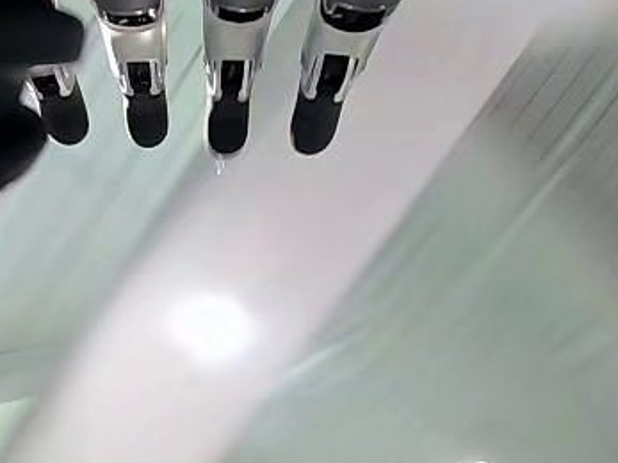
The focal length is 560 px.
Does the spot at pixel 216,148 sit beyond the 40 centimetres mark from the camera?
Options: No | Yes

No

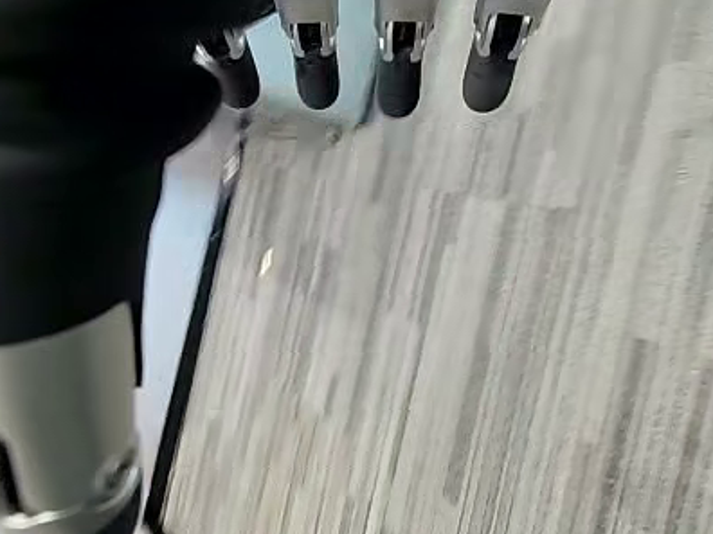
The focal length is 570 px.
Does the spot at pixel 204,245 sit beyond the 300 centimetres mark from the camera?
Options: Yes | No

No

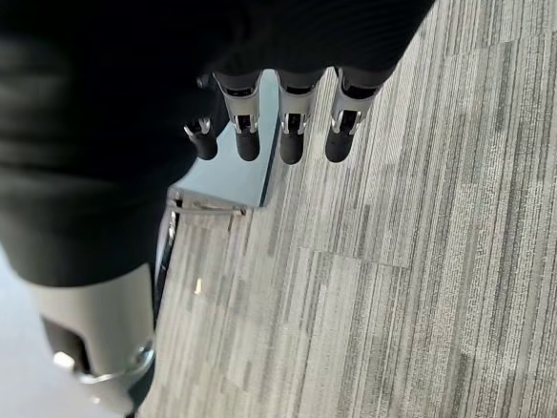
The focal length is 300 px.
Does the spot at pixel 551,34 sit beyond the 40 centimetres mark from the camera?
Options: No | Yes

Yes

